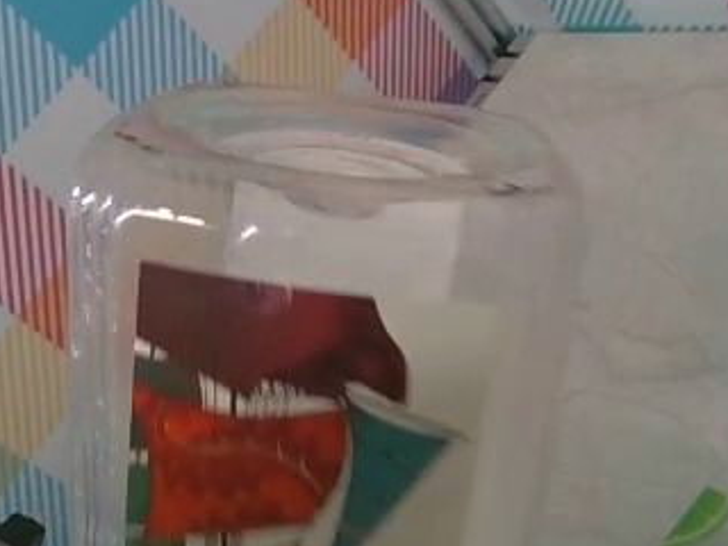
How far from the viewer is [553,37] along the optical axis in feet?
2.474

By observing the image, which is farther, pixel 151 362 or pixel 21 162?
pixel 21 162

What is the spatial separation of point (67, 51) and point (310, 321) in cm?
61.9

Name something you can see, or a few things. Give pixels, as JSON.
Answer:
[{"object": "clear bottle", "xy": [315, 465]}]

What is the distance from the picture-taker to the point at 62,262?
0.678 m

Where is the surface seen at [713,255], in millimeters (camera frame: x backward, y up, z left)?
(-515, 10, -195)

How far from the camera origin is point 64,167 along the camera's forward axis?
0.664 meters

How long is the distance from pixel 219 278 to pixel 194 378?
0.012 m

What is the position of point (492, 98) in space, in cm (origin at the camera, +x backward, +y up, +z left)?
(-75.3, 14.5, -10.6)

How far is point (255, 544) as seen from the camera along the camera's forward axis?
0.329ft

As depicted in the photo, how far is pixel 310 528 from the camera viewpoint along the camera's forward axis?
0.326 ft

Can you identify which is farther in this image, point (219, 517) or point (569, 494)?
point (569, 494)

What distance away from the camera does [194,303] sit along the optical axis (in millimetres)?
92

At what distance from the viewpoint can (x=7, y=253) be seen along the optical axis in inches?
25.73

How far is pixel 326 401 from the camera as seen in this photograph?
9.4 cm

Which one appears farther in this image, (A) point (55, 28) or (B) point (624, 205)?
(A) point (55, 28)

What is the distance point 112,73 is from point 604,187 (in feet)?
1.211

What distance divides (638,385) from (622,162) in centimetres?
17.9
